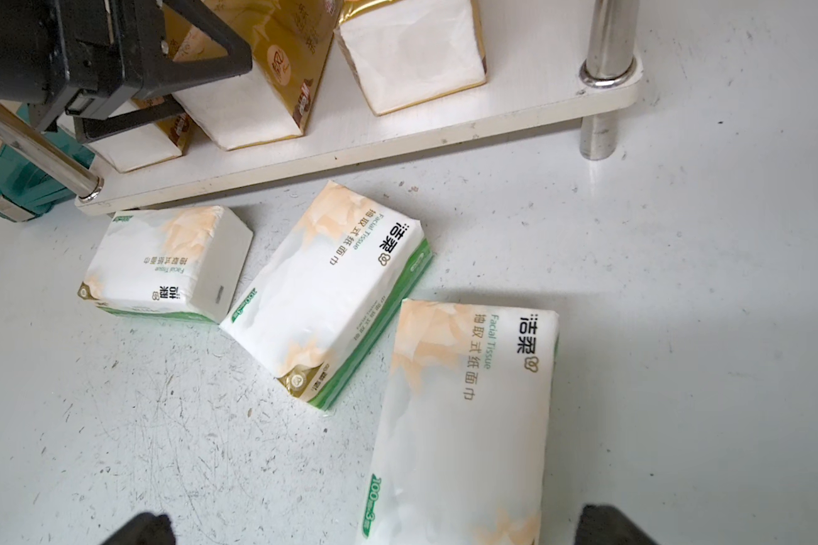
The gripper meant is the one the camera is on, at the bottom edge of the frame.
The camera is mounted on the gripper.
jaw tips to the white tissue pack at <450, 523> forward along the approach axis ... 7 centimetres
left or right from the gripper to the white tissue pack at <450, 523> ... right
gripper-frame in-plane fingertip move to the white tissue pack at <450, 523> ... 4 centimetres to the right / 9 centimetres down
